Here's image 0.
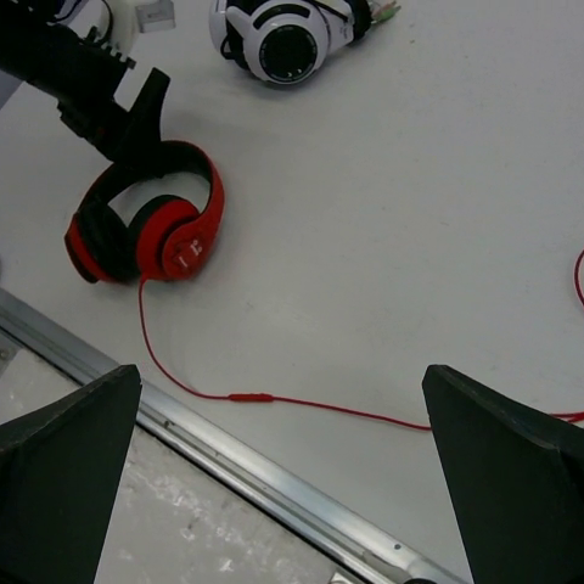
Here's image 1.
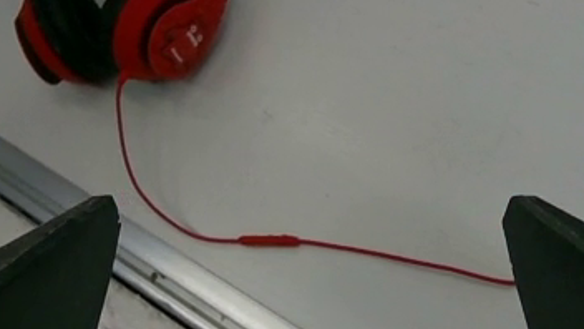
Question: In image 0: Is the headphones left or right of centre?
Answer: left

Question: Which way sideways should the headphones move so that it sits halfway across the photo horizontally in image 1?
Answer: right

